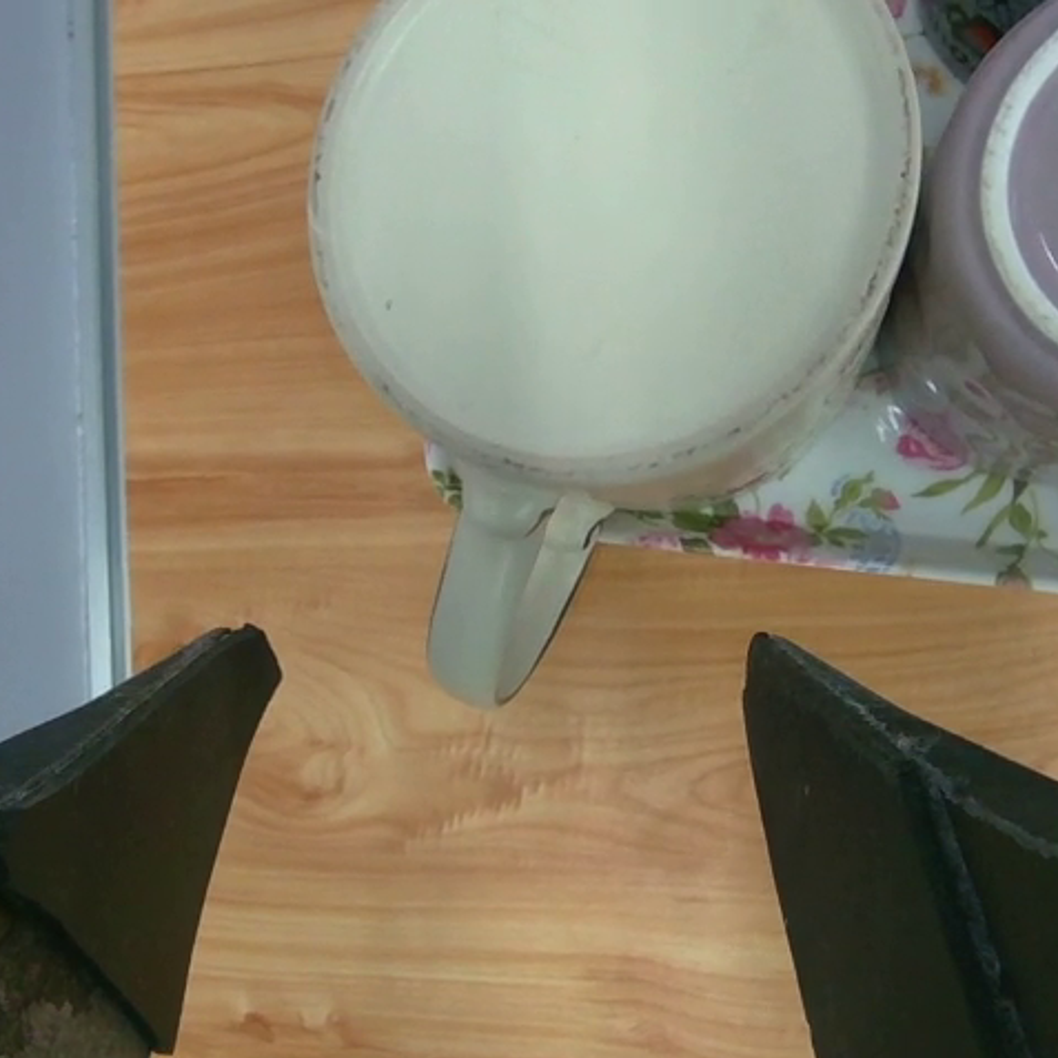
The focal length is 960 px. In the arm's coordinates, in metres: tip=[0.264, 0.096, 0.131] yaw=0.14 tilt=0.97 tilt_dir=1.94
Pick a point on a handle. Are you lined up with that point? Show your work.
Handle: pixel (522, 544)
Going straight down, the gripper lands at: (633, 625)
Error right in the image ~ -0.003 m
Error up in the image ~ 0.018 m
Image right, in the arm's axes = (cos(yaw), sin(yaw)) = (cos(0.14), sin(0.14)) = (0.990, 0.140)
Image up, in the arm's axes = (-sin(yaw), cos(yaw)) = (-0.140, 0.990)
Move = error right * image right + error up * image up = -0.003 * (0.990, 0.140) + 0.018 * (-0.140, 0.990) = (-0.005, 0.017) m
Goal = tip + move = (0.264, 0.096) + (-0.005, 0.017) = (0.259, 0.113) m
Distance to move = sqrt((-0.005)**2 + 0.017**2) = 0.018 m
Lined up (within 0.02 m)? 0.018 < 0.02, so yes
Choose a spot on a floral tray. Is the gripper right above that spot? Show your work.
Floral tray: pixel (881, 509)
Going straight down, the gripper lands at: (633, 625)
Error right in the image ~ 0.064 m
Error up in the image ~ 0.031 m
Image right, in the arm's axes = (cos(yaw), sin(yaw)) = (cos(0.14), sin(0.14)) = (0.990, 0.140)
Image up, in the arm's axes = (-sin(yaw), cos(yaw)) = (-0.140, 0.990)
Move = error right * image right + error up * image up = 0.064 * (0.990, 0.140) + 0.031 * (-0.140, 0.990) = (0.059, 0.040) m
Goal = tip + move = (0.264, 0.096) + (0.059, 0.040) = (0.323, 0.136) m
Distance to move = sqrt(0.059**2 + 0.040**2) = 0.071 m
Lined up (within 0.02 m)? 0.071 >= 0.02, so no
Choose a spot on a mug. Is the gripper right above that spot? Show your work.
Mug: pixel (613, 182)
Going straight down, the gripper lands at: (633, 625)
Error right in the image ~ 0.017 m, after correcting for the viewing angle (in raw pixels, the point is left of the landing spot)
Error up in the image ~ 0.074 m
Image right, in the arm's axes = (cos(yaw), sin(yaw)) = (cos(0.14), sin(0.14)) = (0.990, 0.140)
Image up, in the arm's axes = (-sin(yaw), cos(yaw)) = (-0.140, 0.990)
Move = error right * image right + error up * image up = 0.017 * (0.990, 0.140) + 0.074 * (-0.140, 0.990) = (0.006, 0.076) m
Goal = tip + move = (0.264, 0.096) + (0.006, 0.076) = (0.270, 0.172) m
Distance to move = sqrt(0.006**2 + 0.076**2) = 0.076 m
Lined up (within 0.02 m)? 0.076 >= 0.02, so no
